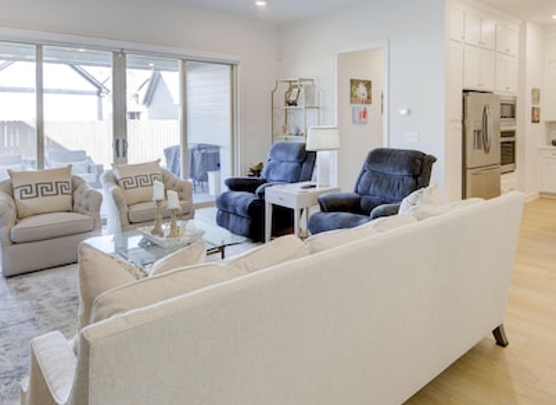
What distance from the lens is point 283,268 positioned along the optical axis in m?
1.28

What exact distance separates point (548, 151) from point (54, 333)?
299 inches

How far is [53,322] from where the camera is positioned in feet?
10.1

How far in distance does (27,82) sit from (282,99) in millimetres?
3502

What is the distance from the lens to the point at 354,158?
6708 mm

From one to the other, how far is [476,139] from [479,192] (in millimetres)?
688

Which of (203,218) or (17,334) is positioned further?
(203,218)

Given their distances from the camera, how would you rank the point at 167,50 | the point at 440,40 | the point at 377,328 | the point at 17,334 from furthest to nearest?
the point at 167,50, the point at 440,40, the point at 17,334, the point at 377,328

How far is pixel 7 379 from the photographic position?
245 centimetres

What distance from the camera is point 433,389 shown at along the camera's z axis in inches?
88.1

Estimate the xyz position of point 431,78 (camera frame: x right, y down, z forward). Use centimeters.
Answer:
(183, -148, 509)

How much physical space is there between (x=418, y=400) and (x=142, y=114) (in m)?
4.99

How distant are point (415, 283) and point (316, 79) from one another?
5150mm

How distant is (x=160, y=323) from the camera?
1.02 meters

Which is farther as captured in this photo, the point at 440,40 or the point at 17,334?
the point at 440,40

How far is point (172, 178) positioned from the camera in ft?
16.5

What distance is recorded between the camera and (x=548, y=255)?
13.9 ft

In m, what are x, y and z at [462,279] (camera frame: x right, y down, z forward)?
(0.89, 0.37, 2.11)

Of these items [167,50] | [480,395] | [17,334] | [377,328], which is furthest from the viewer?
[167,50]

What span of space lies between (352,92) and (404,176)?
252cm

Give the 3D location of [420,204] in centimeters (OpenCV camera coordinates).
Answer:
(79, 1, 242)

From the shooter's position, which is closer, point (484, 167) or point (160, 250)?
point (160, 250)

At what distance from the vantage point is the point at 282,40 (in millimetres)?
7010
